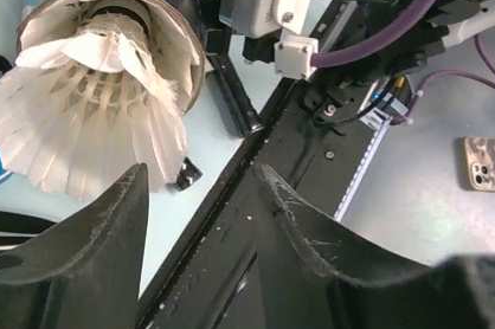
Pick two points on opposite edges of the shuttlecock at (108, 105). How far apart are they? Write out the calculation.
Actual size ~ 6.2 cm
Edge pixels: (19, 54), (188, 150)
Size in pixels = sqrt((188 - 19)**2 + (150 - 54)**2) = 194 px
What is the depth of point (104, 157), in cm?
17.2
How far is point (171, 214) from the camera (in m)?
0.485
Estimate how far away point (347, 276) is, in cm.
6.3
